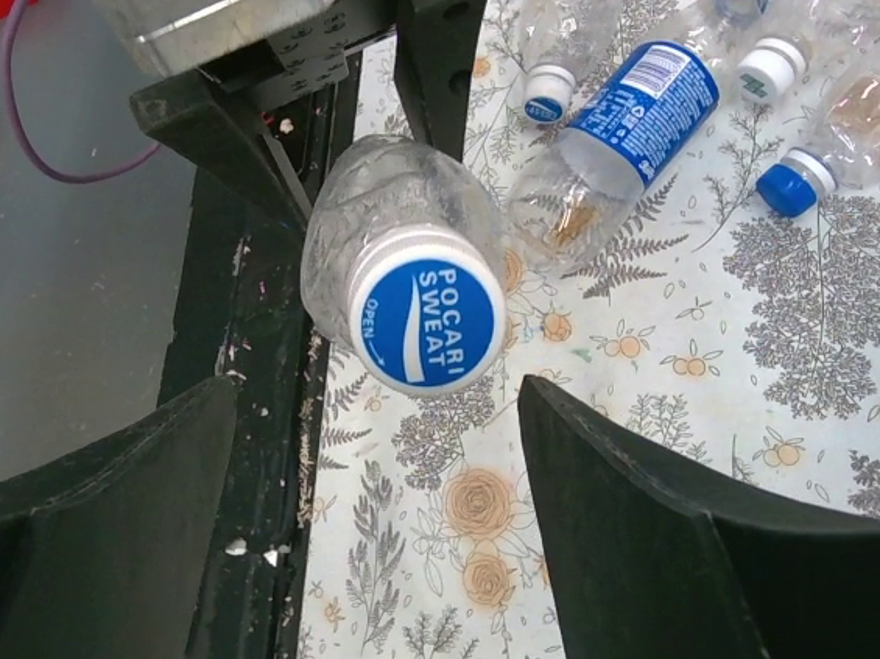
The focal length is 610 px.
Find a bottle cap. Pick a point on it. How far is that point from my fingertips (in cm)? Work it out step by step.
Where the fingertips would meet: at (376, 391), depth: about 14.9 cm
Bottle cap: at (788, 192), depth: about 32.7 cm
Forward = object depth - fingertip depth = 32.7 - 14.9 = 17.8 cm
Right of the fingertips: about 22.1 cm
Down from the fingertips: about -8.4 cm
Straight-line distance = sqrt(forward^2 + right^2 + down^2) = sqrt(17.8^2 + 22.1^2 + (-8.4)^2) = 29.6 cm
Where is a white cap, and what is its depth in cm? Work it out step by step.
Location: (774, 64)
Opposite edges: (750, 52), (788, 89)
Size in the image = sqrt((788 - 750)^2 + (89 - 52)^2) = 53 px
Actual size: about 3.0 cm
Depth = focal length * actual size / size in the image = 610 * 3.0 / 53 = 34.5 cm
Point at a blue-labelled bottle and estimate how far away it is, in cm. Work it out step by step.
Location: (577, 192)
Opposite edges: (610, 78), (688, 140)
Size in the image = sqrt((688 - 610)^2 + (140 - 78)^2) = 100 px
Actual size: about 5.9 cm
Depth = focal length * actual size / size in the image = 610 * 5.9 / 100 = 36.0 cm
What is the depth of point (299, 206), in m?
0.218
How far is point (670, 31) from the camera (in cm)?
37.6
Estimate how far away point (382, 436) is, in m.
0.395
